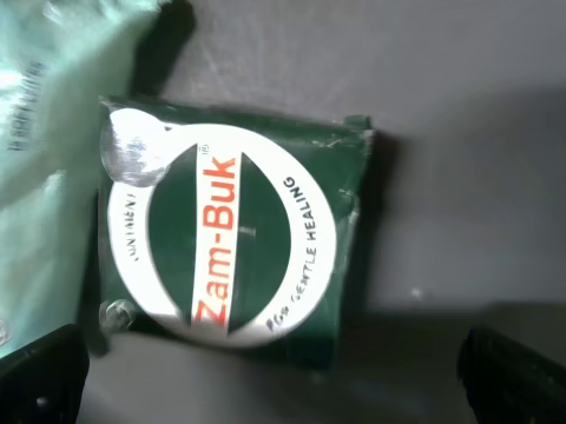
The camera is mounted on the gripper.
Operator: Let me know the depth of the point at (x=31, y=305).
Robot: About 0.106m.
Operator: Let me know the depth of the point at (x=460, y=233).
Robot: About 0.107m.
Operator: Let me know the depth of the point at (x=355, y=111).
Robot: About 0.102m.
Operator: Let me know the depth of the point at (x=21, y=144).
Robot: About 0.087m.
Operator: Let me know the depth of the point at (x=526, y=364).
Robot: About 0.073m.
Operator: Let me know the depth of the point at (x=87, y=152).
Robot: About 0.099m.
